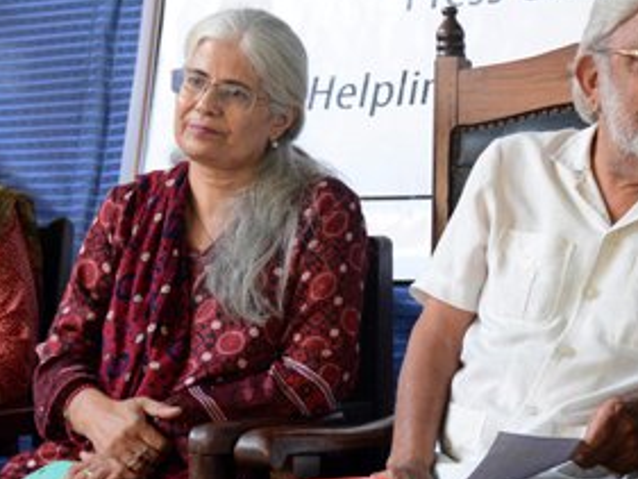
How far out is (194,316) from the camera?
9.89 ft

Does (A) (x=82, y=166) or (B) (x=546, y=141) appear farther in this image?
(A) (x=82, y=166)

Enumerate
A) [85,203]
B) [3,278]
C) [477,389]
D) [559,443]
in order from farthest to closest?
[85,203], [3,278], [477,389], [559,443]

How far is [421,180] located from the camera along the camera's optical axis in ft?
11.4

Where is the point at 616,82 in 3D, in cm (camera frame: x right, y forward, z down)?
(43, 270, -23)

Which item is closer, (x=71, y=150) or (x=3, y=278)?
(x=3, y=278)

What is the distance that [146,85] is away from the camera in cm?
384

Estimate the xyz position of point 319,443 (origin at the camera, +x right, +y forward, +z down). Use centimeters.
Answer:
(0, 264, 29)

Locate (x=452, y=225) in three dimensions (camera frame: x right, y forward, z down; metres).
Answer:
(0.20, 2.77, -0.02)

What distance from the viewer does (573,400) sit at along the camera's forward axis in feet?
8.44

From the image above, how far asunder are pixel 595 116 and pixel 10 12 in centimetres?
177

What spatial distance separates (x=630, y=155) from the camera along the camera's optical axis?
2.69 meters

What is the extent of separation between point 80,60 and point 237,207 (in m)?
1.17

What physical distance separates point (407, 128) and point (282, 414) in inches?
32.7

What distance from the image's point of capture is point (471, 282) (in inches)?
108

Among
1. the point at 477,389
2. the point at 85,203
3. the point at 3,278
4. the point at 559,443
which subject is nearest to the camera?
the point at 559,443

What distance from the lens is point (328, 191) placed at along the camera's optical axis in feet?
9.91

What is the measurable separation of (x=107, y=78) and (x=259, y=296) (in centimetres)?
124

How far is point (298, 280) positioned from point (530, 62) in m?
0.51

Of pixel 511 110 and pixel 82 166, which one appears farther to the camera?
pixel 82 166

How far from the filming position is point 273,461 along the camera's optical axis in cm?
257

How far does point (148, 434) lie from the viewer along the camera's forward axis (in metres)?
2.87

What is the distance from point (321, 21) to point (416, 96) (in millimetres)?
265
